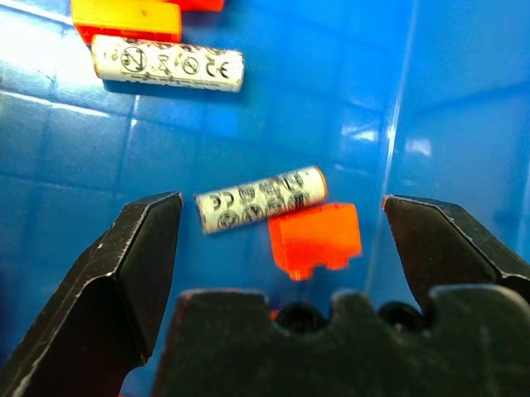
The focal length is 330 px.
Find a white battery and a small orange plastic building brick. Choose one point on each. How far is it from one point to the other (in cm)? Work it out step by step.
White battery: pixel (122, 59), depth ≈ 10.0 cm
Small orange plastic building brick: pixel (319, 236), depth ≈ 11.3 cm
Difference across the image ≈ 8.4 cm
Depth difference = 11.3 - 10.0 = 1.3 cm
Straight-line distance = √(difference across the image² + depth difference²) = √(8.4² + 1.3²) = 8.5 cm
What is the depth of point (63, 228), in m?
0.104
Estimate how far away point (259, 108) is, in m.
0.124
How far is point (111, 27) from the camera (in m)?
0.098
